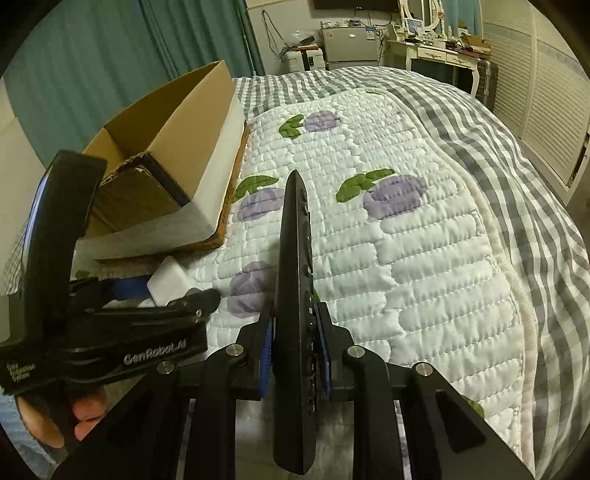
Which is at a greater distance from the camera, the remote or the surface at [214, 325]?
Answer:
surface at [214, 325]
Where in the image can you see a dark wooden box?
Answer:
Not in the image.
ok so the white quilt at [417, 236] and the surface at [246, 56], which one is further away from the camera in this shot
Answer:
surface at [246, 56]
